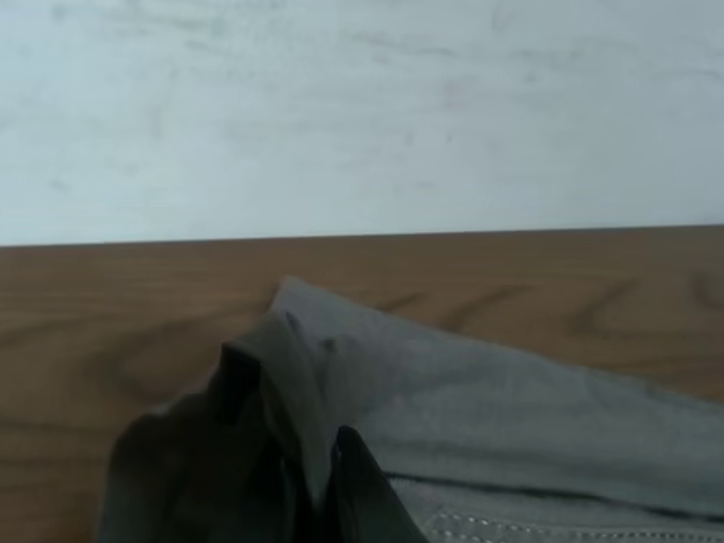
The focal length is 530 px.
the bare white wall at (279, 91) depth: 30.0 cm
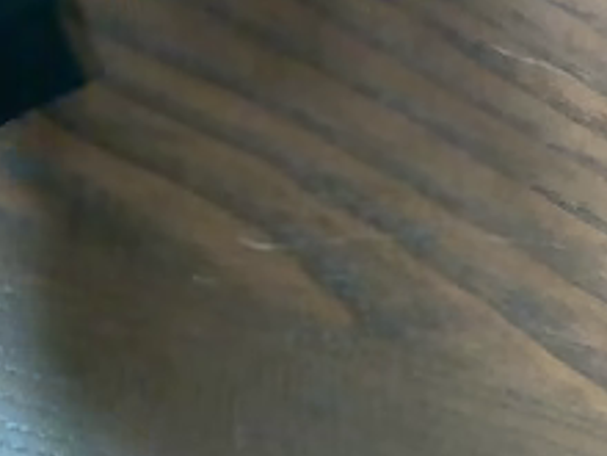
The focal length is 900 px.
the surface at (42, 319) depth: 17.7 cm
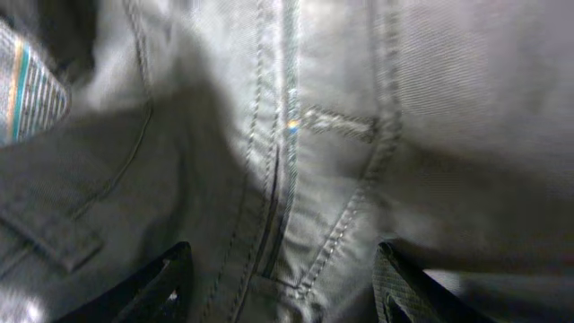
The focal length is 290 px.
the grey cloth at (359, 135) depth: 10.4 cm
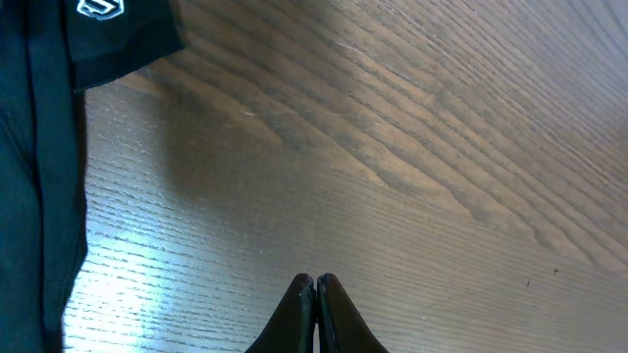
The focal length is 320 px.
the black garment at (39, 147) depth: 12.9 cm
